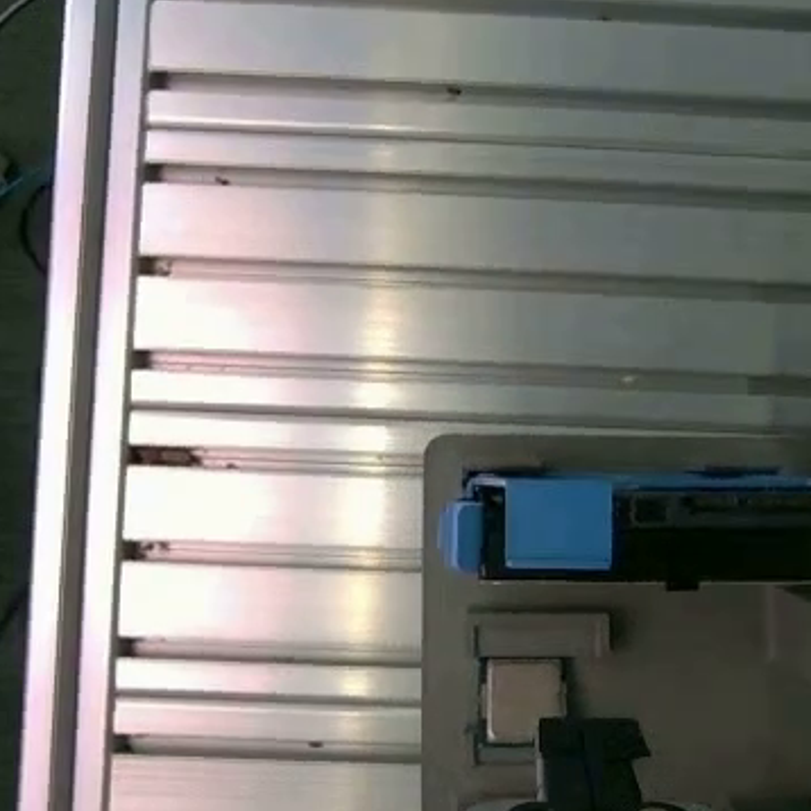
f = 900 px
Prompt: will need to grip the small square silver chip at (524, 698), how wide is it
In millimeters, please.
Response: 33 mm wide.

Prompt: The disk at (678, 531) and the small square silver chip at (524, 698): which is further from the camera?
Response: Probably the small square silver chip.

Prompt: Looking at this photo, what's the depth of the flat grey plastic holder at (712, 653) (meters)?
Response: Estimated at 0.370 m.

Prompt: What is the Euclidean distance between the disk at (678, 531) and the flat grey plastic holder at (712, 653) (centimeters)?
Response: It's about 16.6 cm.

